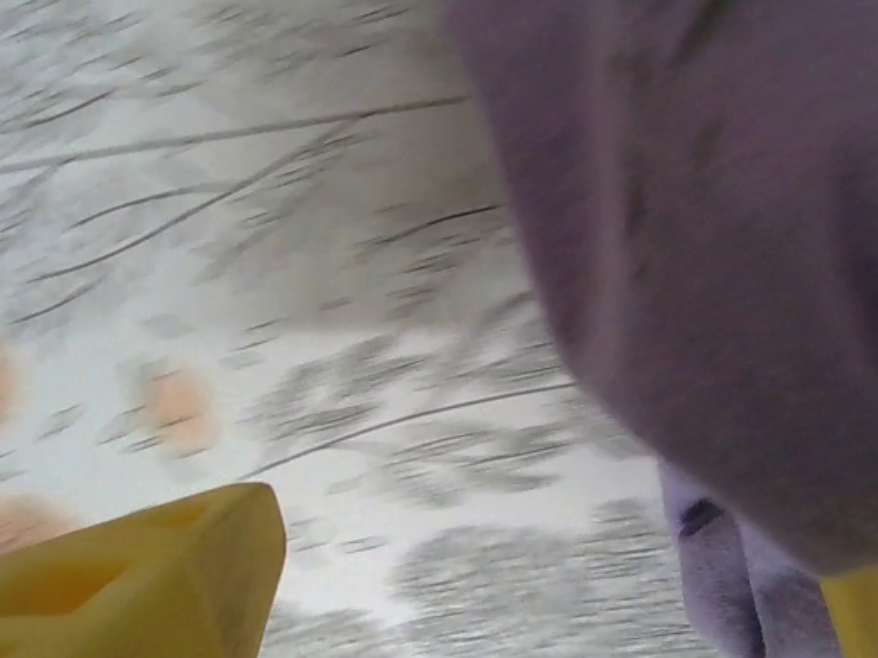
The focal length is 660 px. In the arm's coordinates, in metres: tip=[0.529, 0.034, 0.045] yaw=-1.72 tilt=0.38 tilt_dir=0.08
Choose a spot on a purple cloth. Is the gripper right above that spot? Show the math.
Purple cloth: pixel (775, 81)
Going straight down, the gripper lands at: (557, 446)
Error right in the image ≈ 0.036 m
Error up in the image ≈ 0.062 m
Image right, in the arm's axes = (cos(yaw), sin(yaw)) = (cos(-1.72), sin(-1.72)) = (-0.149, -0.989)
Image up, in the arm's axes = (-sin(yaw), cos(yaw)) = (0.989, -0.149)
Move = error right * image right + error up * image up = 0.036 * (-0.149, -0.989) + 0.062 * (0.989, -0.149) = (0.056, -0.045) m
New position = tip + move = (0.529, 0.034) + (0.056, -0.045) = (0.585, -0.011) m
Length of the move = sqrt(0.056^2 + (-0.045)^2) = 0.072 m
Lined up (within 0.02 m)? 0.072 >= 0.02, so no
